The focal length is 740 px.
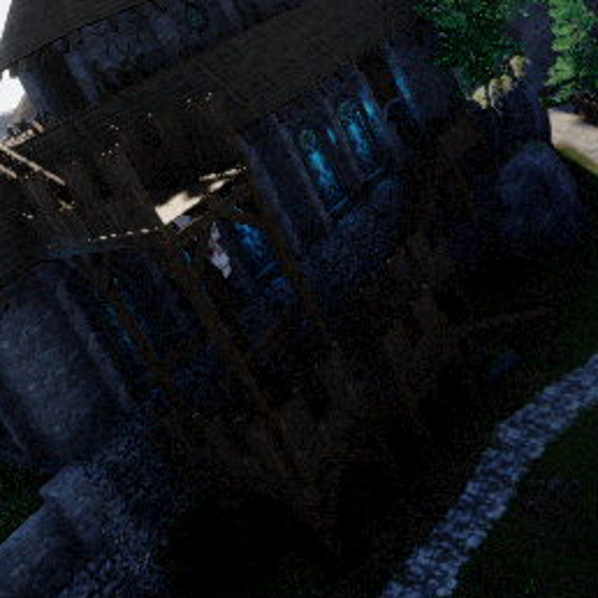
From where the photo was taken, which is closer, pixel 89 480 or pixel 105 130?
pixel 89 480

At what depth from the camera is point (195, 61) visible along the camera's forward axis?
2919 cm

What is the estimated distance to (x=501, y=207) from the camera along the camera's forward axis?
120 feet

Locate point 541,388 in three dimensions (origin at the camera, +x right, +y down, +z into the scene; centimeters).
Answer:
(889, 302, 2758)

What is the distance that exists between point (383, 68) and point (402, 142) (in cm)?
530

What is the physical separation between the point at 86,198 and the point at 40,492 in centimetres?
906

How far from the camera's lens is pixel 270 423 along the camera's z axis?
20.6 m

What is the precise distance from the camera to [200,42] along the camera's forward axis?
31303 millimetres

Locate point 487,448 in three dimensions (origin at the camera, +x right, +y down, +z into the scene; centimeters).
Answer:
(621, 455, 2512)

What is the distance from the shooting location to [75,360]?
80.8 feet

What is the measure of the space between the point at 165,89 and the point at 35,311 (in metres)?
9.61

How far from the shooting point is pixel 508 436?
83.6ft

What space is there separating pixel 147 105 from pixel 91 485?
41.8 ft

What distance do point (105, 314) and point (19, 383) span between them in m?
3.08

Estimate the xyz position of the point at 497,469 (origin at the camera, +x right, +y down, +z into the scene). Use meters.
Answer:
(6.28, 5.02, 24.32)

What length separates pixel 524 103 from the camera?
39.8 metres

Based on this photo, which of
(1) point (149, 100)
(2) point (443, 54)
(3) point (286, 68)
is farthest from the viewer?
(2) point (443, 54)

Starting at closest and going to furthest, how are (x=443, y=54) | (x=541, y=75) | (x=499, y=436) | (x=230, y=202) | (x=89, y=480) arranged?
(x=230, y=202), (x=89, y=480), (x=499, y=436), (x=443, y=54), (x=541, y=75)

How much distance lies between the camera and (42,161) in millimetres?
24782

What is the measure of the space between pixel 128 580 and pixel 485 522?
10.3 metres

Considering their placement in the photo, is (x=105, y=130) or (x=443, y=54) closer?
(x=105, y=130)

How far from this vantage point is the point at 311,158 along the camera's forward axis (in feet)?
104

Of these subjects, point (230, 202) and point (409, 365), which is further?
point (409, 365)
